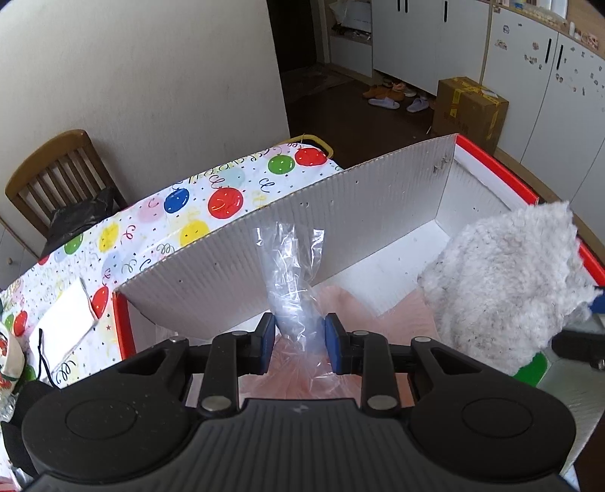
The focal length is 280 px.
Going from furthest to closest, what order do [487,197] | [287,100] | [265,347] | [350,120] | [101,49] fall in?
1. [287,100]
2. [350,120]
3. [101,49]
4. [487,197]
5. [265,347]

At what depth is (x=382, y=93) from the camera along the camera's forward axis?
1.926m

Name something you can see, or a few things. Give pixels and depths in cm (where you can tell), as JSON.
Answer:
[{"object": "white corrugated box", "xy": [340, 211], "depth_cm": 19.8}, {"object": "wooden chair", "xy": [56, 170]}, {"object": "balloon-print cloth", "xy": [159, 211], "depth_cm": 33.9}, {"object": "clear plastic bag", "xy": [291, 273]}]

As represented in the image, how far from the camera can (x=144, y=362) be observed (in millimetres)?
77

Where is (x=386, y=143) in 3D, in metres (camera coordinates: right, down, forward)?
(0.533, -0.674, 1.604)

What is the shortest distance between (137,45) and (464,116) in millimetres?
1563

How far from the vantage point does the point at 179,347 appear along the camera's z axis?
0.088m

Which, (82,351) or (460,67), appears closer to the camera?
(82,351)

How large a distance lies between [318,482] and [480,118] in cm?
163.6

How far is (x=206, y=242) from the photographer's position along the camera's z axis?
0.160 metres

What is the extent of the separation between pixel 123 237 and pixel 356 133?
1.674m

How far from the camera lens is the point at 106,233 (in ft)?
1.086

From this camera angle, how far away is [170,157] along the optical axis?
3.240 feet

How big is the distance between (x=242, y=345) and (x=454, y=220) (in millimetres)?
237

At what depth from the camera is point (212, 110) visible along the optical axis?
0.946 meters

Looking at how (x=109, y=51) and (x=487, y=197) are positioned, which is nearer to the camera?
(x=487, y=197)

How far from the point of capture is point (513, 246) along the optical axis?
0.158m

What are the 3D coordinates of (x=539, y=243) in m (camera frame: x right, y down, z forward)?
(0.162, -0.006, 0.141)
